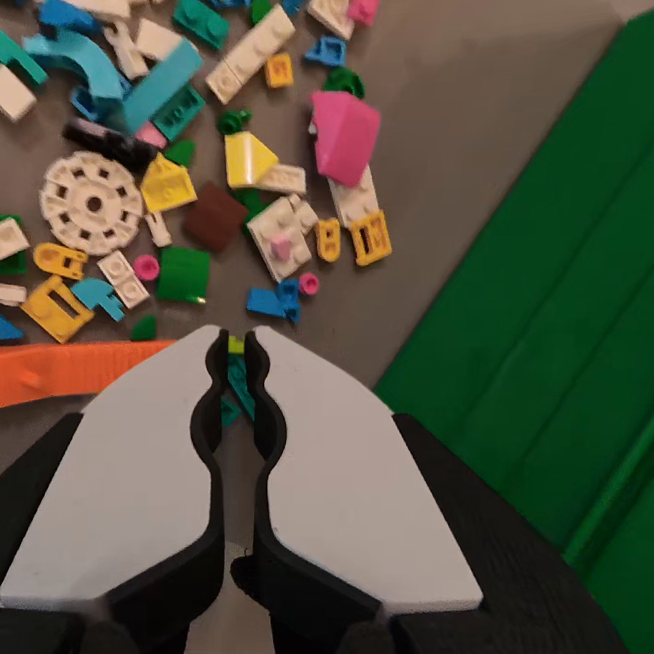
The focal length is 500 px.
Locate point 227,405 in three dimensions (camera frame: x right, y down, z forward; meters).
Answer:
(-0.037, 0.029, 0.173)

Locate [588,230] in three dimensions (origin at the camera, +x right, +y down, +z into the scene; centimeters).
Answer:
(8.3, -3.0, 18.9)

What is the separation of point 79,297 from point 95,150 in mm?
42

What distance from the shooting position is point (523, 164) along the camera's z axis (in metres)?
0.24

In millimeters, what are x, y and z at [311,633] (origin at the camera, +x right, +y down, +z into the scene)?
(-3, 45, 70)

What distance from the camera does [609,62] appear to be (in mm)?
241

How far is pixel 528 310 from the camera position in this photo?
0.18 m

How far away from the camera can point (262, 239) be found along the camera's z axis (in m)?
0.17

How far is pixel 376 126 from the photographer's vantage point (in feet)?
0.59

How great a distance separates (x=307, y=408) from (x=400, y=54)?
0.15 m

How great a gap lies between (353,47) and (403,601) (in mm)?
175

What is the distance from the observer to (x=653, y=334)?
15.0cm

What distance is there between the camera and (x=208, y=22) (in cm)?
14.9

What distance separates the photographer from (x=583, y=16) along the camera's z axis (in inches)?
9.40

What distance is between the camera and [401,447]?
0.295 ft
